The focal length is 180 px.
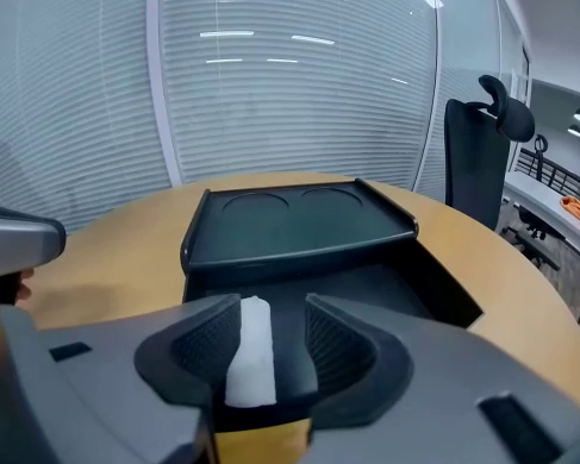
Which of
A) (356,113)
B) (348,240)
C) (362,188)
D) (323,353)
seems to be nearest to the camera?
(323,353)

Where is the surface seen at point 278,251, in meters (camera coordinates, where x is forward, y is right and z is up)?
(0.159, -0.010, -0.017)

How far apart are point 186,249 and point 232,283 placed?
0.184ft

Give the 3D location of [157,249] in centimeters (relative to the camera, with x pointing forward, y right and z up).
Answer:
(24.4, -20.7, -3.2)

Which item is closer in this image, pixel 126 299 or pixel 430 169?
pixel 126 299

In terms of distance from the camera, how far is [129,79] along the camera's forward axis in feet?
0.869

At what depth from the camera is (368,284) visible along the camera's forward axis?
0.201m

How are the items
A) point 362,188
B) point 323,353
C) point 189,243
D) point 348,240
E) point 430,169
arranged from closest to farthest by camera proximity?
point 323,353 → point 189,243 → point 348,240 → point 362,188 → point 430,169

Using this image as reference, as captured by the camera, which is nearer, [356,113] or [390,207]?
[390,207]

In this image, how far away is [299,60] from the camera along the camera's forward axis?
39.2 cm

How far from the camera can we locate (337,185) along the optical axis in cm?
27.7

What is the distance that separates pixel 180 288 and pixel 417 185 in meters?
1.124

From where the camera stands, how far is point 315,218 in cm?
20.4

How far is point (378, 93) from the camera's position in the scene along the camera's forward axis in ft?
1.721

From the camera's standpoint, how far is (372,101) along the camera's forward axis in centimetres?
53.8

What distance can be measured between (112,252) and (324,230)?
0.334 meters

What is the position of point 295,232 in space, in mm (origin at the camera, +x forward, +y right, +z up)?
(181, 6, -1)

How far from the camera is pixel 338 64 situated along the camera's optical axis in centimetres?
42.9

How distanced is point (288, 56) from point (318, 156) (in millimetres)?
336

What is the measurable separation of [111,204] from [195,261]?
602 millimetres

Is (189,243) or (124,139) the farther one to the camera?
(124,139)

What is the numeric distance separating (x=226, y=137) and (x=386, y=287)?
0.524 m

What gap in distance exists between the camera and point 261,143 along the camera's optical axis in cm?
51.0
